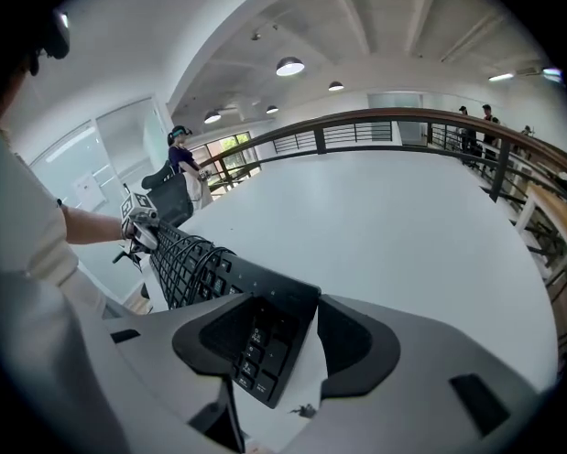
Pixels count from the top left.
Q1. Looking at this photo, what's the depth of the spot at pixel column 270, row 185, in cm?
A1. 55.4 cm

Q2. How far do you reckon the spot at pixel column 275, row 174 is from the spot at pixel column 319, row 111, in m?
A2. 6.455 m

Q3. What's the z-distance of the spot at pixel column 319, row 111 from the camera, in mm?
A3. 4756 mm

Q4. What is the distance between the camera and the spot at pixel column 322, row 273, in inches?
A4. 7.3 in

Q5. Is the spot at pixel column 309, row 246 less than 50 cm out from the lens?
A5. yes

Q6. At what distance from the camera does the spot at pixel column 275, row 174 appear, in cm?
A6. 68.0 cm

